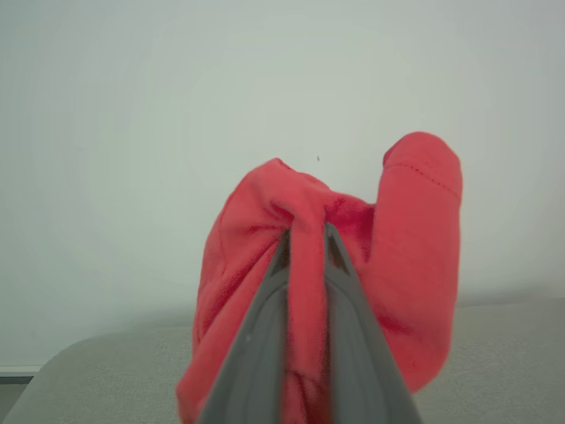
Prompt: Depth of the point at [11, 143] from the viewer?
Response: roughly 43.1 cm

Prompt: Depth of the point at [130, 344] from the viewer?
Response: roughly 48.1 cm

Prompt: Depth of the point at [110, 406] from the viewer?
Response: roughly 37.5 cm

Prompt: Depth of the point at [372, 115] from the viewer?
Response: roughly 47.1 cm

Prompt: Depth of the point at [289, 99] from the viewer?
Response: roughly 45.0 cm

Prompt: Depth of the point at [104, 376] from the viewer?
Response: roughly 42.2 cm

